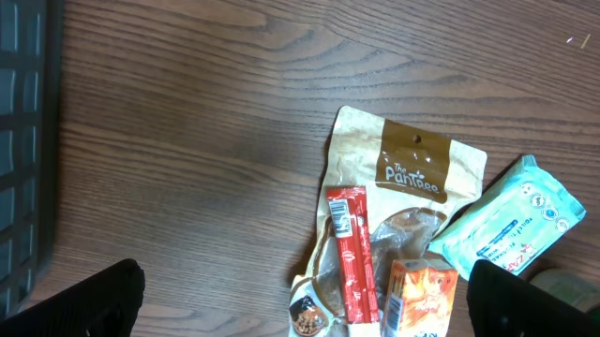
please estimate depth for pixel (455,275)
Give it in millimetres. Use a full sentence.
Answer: From the lens, pixel (455,275) is about 254 mm away.
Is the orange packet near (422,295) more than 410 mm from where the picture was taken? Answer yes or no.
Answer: no
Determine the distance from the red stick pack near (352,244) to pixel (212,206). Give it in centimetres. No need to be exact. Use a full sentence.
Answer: The segment joining the red stick pack near (352,244) and pixel (212,206) has a length of 13 cm.
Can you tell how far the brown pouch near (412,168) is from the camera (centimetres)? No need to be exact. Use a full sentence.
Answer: The brown pouch near (412,168) is at a depth of 27 cm.
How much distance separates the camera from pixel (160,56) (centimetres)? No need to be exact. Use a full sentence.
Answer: Pixel (160,56) is at a depth of 24 cm.
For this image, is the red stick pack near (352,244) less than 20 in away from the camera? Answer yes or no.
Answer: yes
